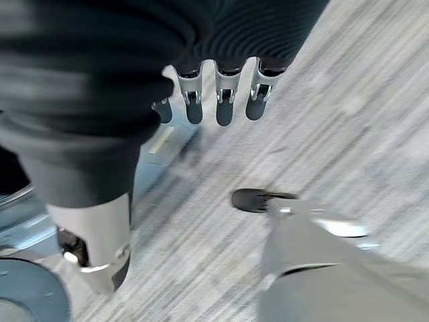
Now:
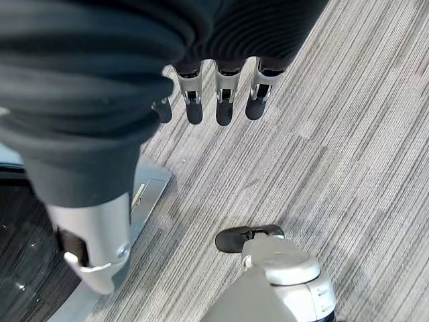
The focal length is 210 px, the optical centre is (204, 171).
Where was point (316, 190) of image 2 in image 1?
[348, 169]
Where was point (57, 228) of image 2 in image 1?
on the gripper
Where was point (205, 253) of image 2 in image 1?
[219, 206]
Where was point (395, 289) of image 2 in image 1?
hidden
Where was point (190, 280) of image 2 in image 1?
[199, 227]
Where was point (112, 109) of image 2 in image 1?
on the gripper
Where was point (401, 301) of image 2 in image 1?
hidden
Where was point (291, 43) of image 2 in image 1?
on the gripper
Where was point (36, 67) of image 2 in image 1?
on the gripper
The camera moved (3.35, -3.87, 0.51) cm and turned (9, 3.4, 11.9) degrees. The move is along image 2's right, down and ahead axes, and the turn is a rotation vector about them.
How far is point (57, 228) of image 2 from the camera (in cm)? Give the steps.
Same point in image 1: it moves with the camera, so can't triangulate
Depth by eye ≈ 6.4 cm
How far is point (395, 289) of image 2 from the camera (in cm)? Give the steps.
Same point in image 1: hidden, so can't triangulate
Depth by eye ≈ 47.0 cm
